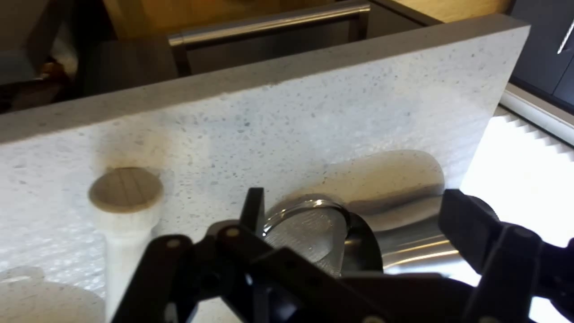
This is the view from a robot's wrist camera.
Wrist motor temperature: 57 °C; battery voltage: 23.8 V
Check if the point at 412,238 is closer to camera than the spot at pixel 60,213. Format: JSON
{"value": false}

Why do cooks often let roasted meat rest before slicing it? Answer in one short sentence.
Resting helps the meat keep more of its juices when it is cut.

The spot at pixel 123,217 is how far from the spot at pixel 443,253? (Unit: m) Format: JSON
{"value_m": 0.279}

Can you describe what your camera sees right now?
I see a pale speckled countertop with a white item with a round brown top, a round metal mesh piece and a shiny metallic object on it. My black gripper is at the bottom of the view. Beyond the counter's edge there is a dark front with a metal bar handle.

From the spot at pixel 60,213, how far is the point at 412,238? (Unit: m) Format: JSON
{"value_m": 0.282}

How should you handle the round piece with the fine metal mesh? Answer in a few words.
Gently, by its rim.

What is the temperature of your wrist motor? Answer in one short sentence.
My wrist motor is at 57 °C.

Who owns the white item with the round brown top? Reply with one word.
Unknown

